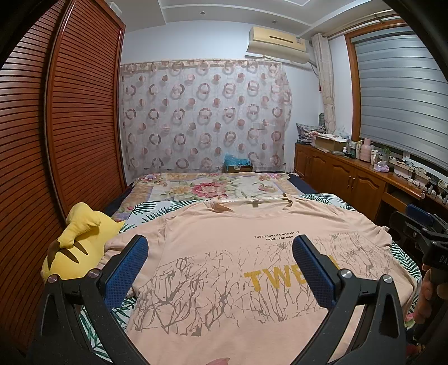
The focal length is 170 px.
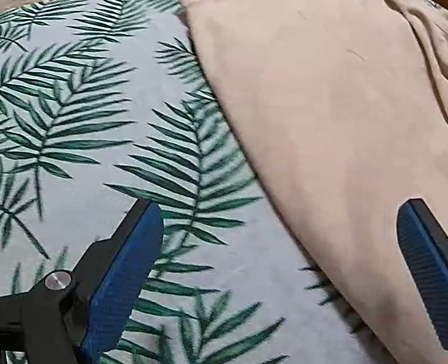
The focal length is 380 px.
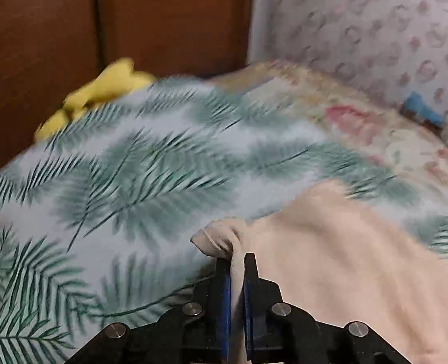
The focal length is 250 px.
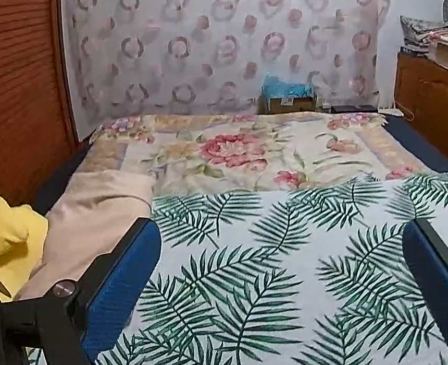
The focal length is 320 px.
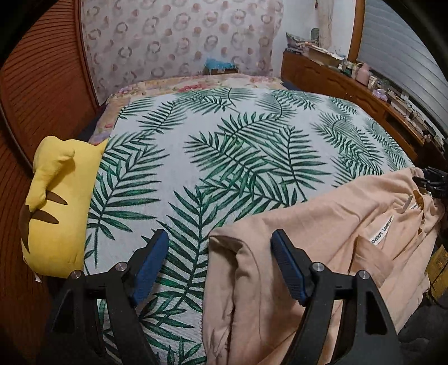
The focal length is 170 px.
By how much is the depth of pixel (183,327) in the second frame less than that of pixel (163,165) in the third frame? 0.15 m.
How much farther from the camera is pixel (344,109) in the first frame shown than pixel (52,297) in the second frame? 1.44 m.
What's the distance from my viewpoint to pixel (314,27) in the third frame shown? 1.59 m.
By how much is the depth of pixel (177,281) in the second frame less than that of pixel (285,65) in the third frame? 1.16 m.
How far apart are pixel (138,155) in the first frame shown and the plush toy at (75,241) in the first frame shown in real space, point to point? 1.79 m.
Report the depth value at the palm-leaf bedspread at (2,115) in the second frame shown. 0.22 m.
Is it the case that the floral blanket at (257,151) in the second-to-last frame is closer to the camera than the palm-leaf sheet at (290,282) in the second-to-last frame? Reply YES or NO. NO.
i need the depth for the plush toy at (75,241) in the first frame 0.37 m.
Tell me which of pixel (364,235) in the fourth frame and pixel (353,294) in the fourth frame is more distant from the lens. Pixel (364,235) in the fourth frame.
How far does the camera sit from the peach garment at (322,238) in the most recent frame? 0.11 m.
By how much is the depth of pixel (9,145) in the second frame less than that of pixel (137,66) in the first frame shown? 1.34 m.
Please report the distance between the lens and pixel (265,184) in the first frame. 1.33 m.
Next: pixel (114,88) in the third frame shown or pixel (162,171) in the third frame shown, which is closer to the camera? Pixel (162,171) in the third frame shown.
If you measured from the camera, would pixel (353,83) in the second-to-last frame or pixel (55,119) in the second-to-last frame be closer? Pixel (55,119) in the second-to-last frame.
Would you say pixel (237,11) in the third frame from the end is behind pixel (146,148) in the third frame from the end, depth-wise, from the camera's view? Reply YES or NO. YES.
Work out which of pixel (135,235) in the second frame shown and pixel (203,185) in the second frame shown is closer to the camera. Pixel (135,235) in the second frame shown.
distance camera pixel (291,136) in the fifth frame 0.21 m.
